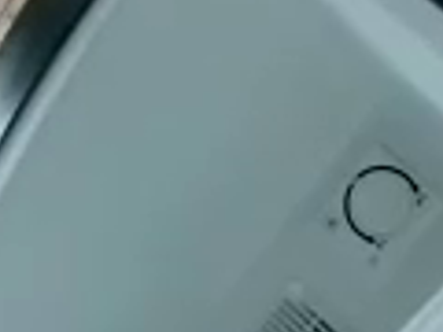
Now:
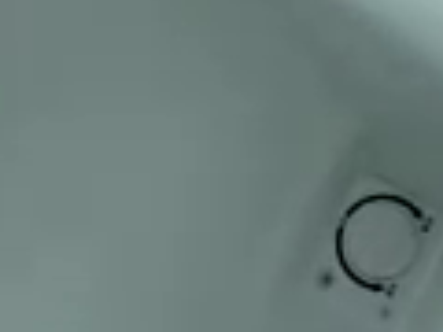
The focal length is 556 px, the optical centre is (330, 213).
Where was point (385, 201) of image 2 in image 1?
[390, 172]
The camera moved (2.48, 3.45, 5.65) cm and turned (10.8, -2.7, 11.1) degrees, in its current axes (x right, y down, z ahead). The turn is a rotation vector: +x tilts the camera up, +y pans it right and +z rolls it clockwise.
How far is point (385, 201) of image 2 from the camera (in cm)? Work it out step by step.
Match in image 1: (390, 172)
Lens distortion: small
Without the rotation = (390, 172) rotated by (-10.8, 2.7, -11.1) degrees = (418, 263)
Shift in y = 263 − 201 = 62 px
Pixels from centre = 263 − 213 = 50 px
Depth = (focal length × move down − pixels from centre × move ahead) / shift = (556 × 3.45 − 50 × 5.65) / 62 = (1918.2 − 282.5) / 62 = 1635.7 / 62 = 26.4 cm
